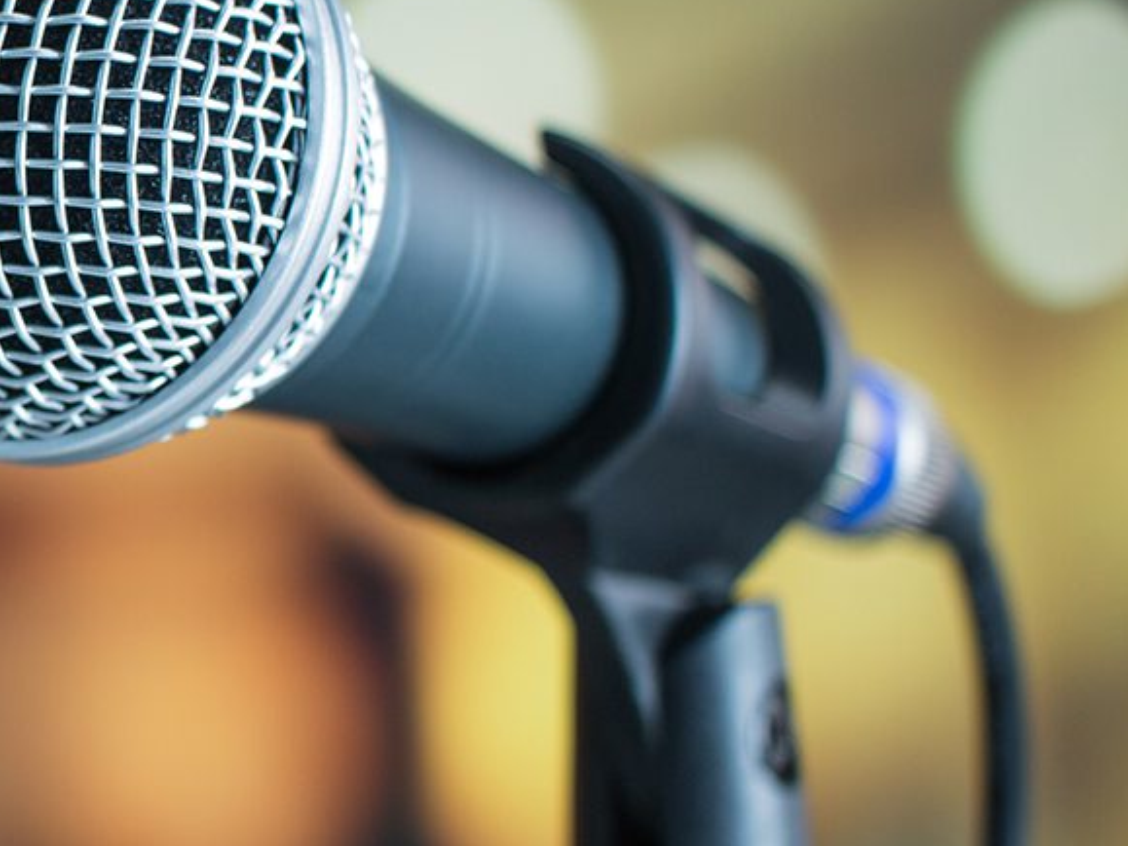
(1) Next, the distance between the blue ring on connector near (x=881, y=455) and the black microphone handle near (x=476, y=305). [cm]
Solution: Roughly 7.4cm.
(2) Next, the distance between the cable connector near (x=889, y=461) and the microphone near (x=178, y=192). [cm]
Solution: Roughly 12.1cm.
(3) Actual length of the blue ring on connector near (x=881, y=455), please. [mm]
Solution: Estimated 18mm.
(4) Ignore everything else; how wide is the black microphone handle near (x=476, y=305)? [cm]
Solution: Approximately 3.5cm.
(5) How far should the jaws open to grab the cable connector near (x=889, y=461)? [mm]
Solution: 19mm or so.
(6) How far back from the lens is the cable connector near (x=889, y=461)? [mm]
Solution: Roughly 316mm from the viewpoint.
